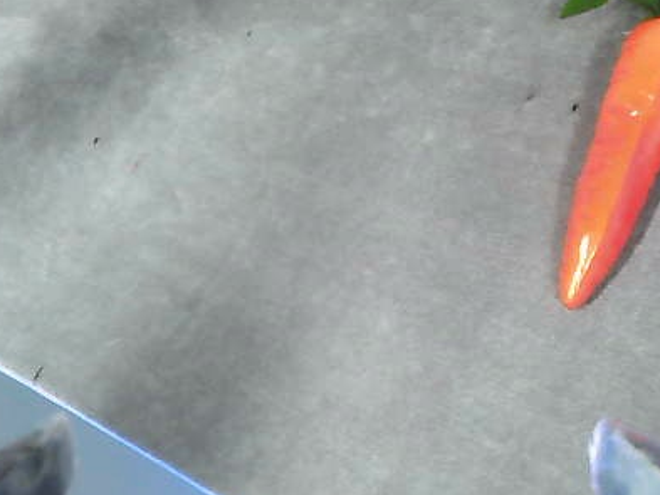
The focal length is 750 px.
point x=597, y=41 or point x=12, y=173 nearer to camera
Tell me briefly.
Point x=597, y=41.
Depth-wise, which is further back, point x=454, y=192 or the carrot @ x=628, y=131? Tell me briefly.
My answer is point x=454, y=192.
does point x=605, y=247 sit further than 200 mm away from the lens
yes
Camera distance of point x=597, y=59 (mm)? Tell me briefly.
Close to 397 mm.
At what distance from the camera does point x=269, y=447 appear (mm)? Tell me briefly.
The depth is 369 mm.
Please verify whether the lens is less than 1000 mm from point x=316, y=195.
yes
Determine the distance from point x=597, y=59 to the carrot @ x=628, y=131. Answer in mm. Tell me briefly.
I get 73 mm.
